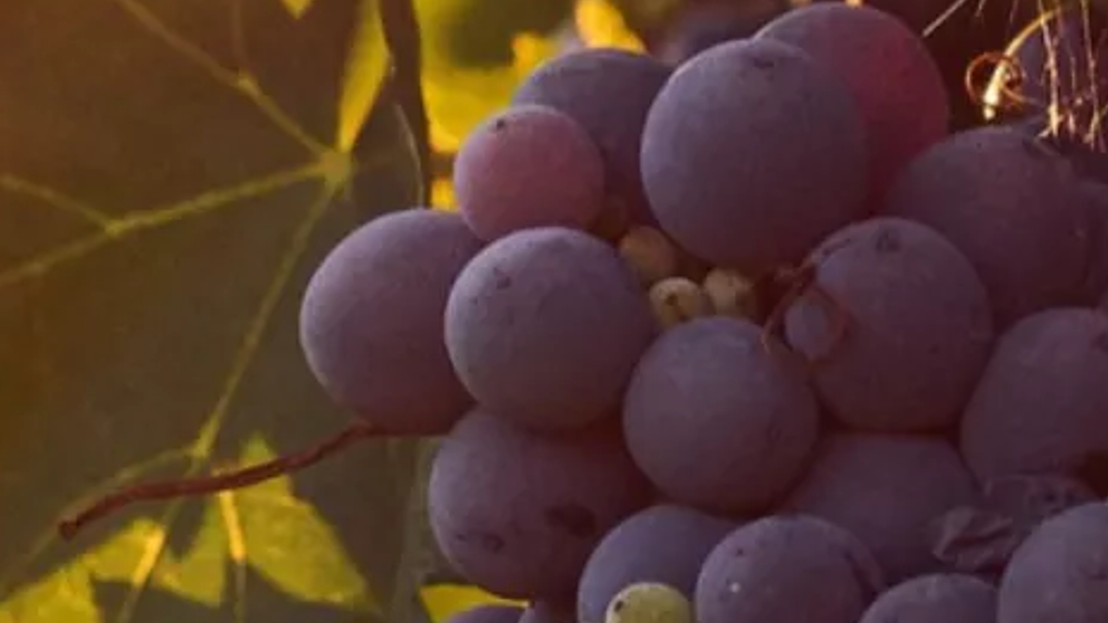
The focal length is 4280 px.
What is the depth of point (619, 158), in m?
0.309
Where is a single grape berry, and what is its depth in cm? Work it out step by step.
Location: (388, 321)
Opposite edges: (380, 426), (399, 211)
Size in pixels = sqrt((399 - 380)^2 + (426 - 211)^2) = 216 px
Physical size ≈ 1.5 cm
Distance = focal length * physical size / size in pixels = 4280 * 1.5 / 216 = 29.7 cm
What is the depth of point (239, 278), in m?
0.406
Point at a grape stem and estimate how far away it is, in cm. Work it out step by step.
Location: (220, 478)
Opposite edges: (56, 523), (392, 430)
Size in pixels = sqrt((392 - 56)^2 + (523 - 430)^2) = 349 px
Physical size ≈ 2.6 cm
Distance = focal length * physical size / size in pixels = 4280 * 2.6 / 349 = 31.9 cm
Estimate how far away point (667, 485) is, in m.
0.294
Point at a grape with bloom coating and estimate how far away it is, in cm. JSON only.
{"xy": [1106, 612], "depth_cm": 27.5}
